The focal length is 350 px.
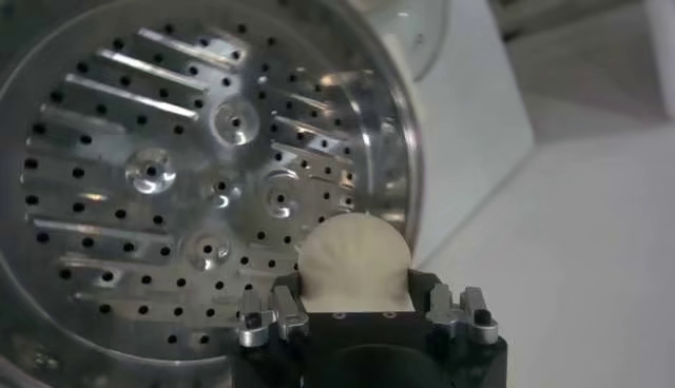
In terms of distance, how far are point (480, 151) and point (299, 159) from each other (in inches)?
17.22

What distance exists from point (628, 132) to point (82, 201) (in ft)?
2.627

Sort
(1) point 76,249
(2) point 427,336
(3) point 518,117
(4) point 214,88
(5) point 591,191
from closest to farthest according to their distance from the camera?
(2) point 427,336
(1) point 76,249
(4) point 214,88
(5) point 591,191
(3) point 518,117

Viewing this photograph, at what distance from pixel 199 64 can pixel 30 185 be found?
137 mm

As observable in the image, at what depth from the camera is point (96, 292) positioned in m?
0.242

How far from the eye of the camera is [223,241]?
0.927ft

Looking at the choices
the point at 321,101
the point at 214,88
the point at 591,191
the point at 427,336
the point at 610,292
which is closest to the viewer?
the point at 427,336

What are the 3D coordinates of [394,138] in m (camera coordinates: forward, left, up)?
(0.295, -0.047, 0.052)

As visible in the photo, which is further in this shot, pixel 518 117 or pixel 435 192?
pixel 518 117

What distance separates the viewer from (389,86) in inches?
10.51

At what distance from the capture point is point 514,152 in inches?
26.60

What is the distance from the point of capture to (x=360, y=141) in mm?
328

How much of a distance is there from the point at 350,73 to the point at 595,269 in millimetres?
394

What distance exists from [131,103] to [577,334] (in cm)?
48.5

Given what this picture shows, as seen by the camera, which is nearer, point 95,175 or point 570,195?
point 95,175

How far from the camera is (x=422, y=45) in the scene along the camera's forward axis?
1.788 ft

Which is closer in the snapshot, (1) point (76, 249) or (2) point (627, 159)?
(1) point (76, 249)

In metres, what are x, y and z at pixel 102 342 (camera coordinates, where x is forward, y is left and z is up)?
(0.247, 0.170, -0.102)

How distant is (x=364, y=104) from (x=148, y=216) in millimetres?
198

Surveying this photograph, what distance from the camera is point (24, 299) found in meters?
0.219

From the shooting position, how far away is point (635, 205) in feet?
1.585

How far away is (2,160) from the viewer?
0.680ft

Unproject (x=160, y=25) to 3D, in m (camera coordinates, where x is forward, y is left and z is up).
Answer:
(0.244, 0.127, 0.124)
